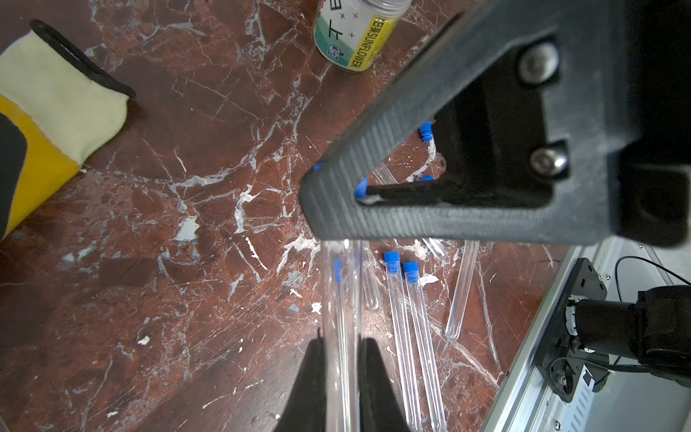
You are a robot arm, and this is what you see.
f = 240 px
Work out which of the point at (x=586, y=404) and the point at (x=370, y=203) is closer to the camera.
the point at (x=370, y=203)
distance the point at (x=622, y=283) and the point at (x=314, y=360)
619 mm
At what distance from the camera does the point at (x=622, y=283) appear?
431 mm
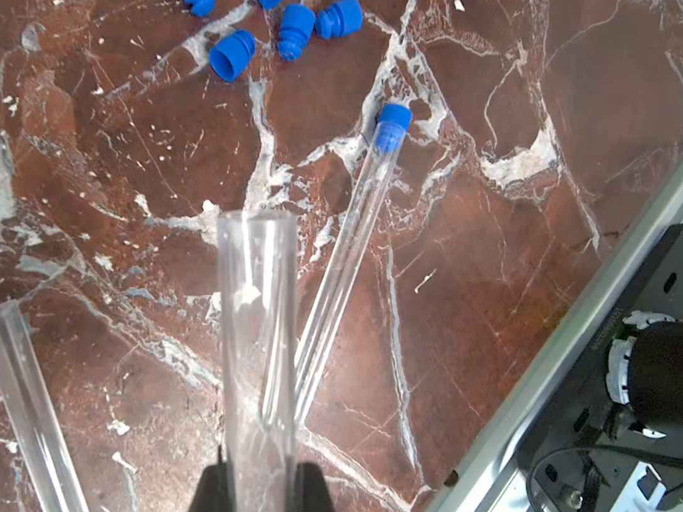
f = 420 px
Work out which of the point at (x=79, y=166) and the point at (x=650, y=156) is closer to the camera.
the point at (x=79, y=166)
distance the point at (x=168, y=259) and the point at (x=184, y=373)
49 mm
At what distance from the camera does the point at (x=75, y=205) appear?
162 mm
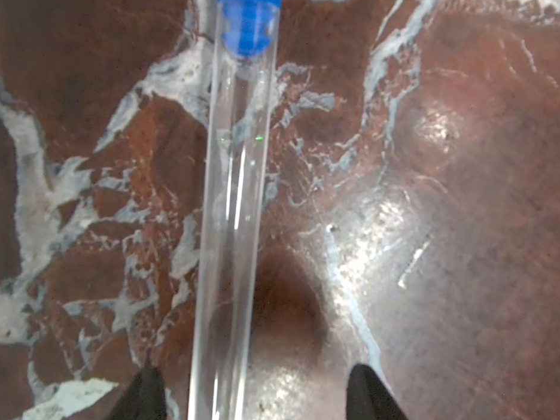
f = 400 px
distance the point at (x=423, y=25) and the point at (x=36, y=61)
103 mm
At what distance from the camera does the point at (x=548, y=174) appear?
119 mm
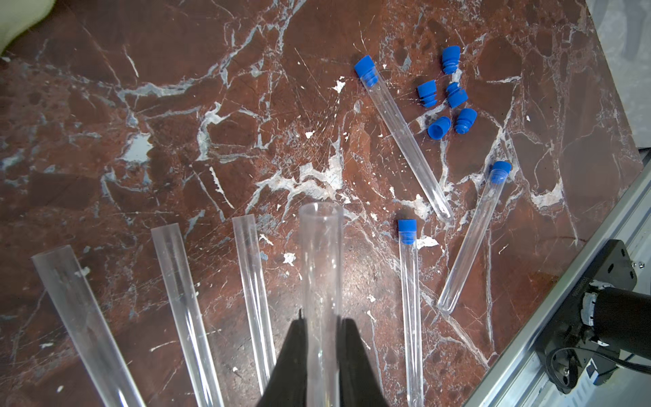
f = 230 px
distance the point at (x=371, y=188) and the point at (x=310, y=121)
75 mm
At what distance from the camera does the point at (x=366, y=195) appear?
203 mm
